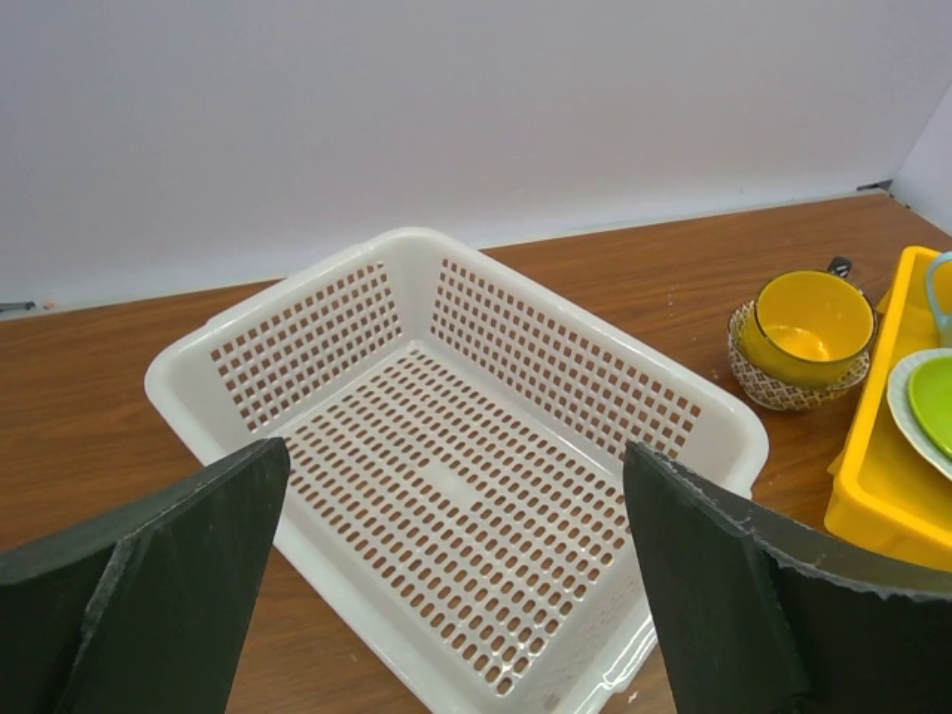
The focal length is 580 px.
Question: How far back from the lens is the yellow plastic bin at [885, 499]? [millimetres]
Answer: The yellow plastic bin at [885, 499] sits about 449 millimeters away.

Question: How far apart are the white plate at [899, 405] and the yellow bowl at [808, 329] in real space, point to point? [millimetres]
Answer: roughly 91 millimeters

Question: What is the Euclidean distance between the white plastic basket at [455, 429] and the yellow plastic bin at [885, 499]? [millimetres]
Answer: That's roughly 344 millimeters.

